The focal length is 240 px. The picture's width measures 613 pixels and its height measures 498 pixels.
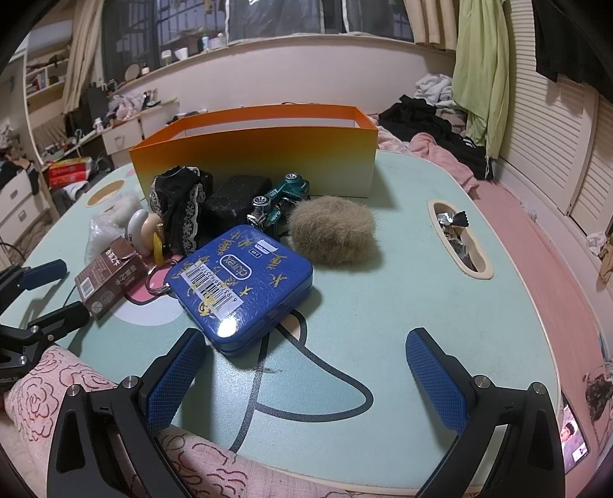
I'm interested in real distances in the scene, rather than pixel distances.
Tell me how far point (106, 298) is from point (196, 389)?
9.4cm

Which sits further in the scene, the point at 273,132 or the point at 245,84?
the point at 245,84

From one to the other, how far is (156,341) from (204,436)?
2.40 inches

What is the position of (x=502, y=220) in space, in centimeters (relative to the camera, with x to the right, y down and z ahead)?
(60.3, -9.8, 54.8)

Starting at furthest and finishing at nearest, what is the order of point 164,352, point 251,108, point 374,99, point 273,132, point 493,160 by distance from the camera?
point 374,99, point 493,160, point 251,108, point 273,132, point 164,352

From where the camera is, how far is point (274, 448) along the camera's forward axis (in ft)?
0.236

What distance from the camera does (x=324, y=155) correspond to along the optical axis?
0.184 m

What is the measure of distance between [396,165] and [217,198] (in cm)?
23.1

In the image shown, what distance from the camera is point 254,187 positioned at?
6.82 inches

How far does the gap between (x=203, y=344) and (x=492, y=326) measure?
0.551ft

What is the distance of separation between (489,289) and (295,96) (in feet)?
4.906

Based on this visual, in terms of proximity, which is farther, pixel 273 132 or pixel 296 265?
pixel 273 132

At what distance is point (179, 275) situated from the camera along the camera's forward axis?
0.118 m

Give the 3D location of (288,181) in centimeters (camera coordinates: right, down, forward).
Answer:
(-1.4, -5.1, 17.5)

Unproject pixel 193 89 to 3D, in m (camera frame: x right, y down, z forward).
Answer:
(-0.768, -1.110, 1.226)

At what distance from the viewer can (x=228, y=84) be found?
1.217 m

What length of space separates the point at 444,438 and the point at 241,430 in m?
0.092

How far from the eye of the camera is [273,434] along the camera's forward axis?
0.077 m

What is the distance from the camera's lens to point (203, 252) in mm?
131

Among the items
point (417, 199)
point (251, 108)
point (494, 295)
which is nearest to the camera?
point (494, 295)

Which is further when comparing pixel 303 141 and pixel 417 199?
pixel 417 199

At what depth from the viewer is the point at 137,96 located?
116.4cm

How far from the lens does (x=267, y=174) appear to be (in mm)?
198
